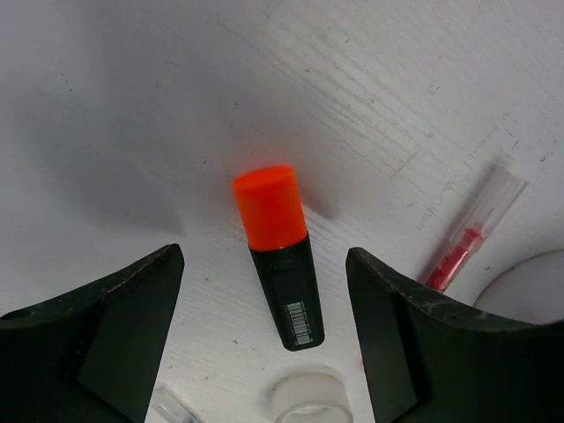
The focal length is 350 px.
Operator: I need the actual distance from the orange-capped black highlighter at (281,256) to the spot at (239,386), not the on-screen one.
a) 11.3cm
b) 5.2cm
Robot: a) 11.3cm
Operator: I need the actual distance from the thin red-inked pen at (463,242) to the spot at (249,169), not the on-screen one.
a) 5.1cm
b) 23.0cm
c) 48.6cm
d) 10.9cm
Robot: d) 10.9cm
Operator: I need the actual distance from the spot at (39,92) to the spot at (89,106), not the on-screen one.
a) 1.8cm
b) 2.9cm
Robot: a) 1.8cm
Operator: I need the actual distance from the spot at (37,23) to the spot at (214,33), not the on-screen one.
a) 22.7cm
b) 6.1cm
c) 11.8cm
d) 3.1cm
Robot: b) 6.1cm
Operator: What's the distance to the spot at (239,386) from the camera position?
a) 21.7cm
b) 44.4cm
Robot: a) 21.7cm
